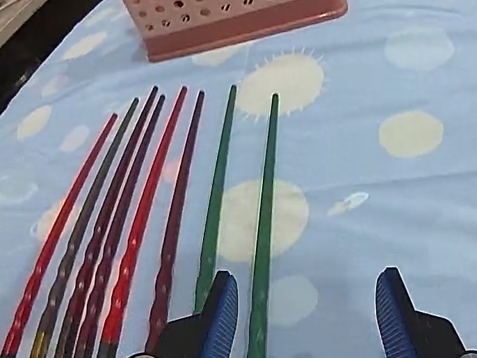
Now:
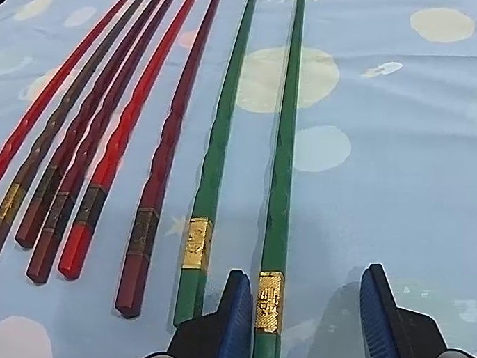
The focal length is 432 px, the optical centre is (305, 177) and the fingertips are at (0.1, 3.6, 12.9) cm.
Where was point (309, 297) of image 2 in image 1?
out of view
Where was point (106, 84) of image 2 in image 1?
[104, 226]
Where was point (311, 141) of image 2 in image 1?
[283, 293]
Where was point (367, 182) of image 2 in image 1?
[333, 333]
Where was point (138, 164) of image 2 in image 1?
[138, 319]
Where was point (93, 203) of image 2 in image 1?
[106, 357]
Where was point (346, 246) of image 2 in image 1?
out of view
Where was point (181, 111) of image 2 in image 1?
[170, 260]
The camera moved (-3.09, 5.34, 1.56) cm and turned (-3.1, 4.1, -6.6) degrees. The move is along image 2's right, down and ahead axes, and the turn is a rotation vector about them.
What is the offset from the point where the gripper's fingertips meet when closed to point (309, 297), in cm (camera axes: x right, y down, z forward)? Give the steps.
Same point in image 1: out of view, so can't triangulate
Estimated depth ≈ 13.0 cm
Right of the camera = (x - centre x) · depth / focal length = (309 - 305) · 13.0 / 432 = 0.1 cm
Down from the camera = (y - centre y) · depth / focal length = (297 - 177) · 13.0 / 432 = 3.6 cm
From the fingertips = (right, down, depth) - fingertips = (0.1, 3.6, 13.0) - (0.1, 3.6, 12.9) = (0.0, 0.0, 0.1) cm
Is that point where the fingertips would close? yes
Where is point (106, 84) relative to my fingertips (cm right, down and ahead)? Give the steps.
Same point in image 1: (104, 226)
Lens distortion: too large to triangulate
Estimated depth ≈ 21.7 cm
Right of the camera ≈ -11.1 cm
Down from the camera ≈ -5.1 cm
From the fingertips = (right, down, depth) - fingertips = (-11.1, -5.1, 21.7) - (0.1, 3.6, 12.9) = (-11.2, -8.7, 8.8) cm
Is that point where the fingertips would close? no
